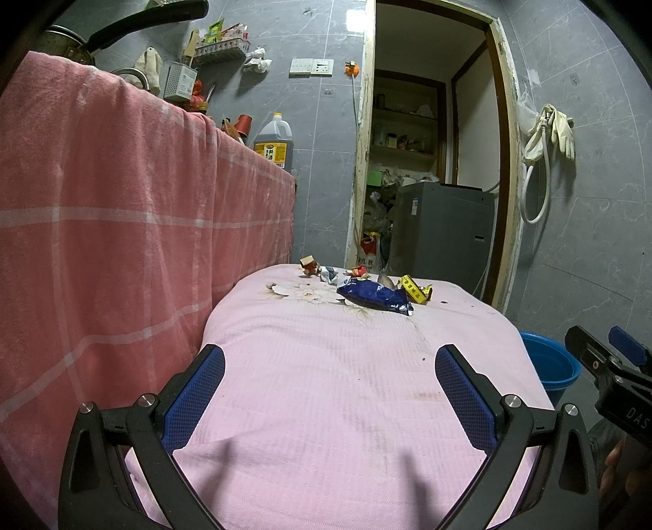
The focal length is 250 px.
Operator: How far does the spot at pixel 398,157 lie from the point of view of this shot?
A: 3.53 m
B: 1.99 m
C: 1.12 m
Robot: B
Operator: Depth of the spot at pixel 443,167 from the viewer?
A: 0.21 m
B: 1.87 m
C: 0.43 m
D: 0.90 m
Robot: B
Operator: Determine whether the spot at pixel 360,287 is positioned farther from the camera than the spot at pixel 278,400.
A: Yes
B: No
Robot: A
Operator: Less than 0.53 m between the lens and the spot at pixel 513,348?
A: No
B: Yes
Robot: B
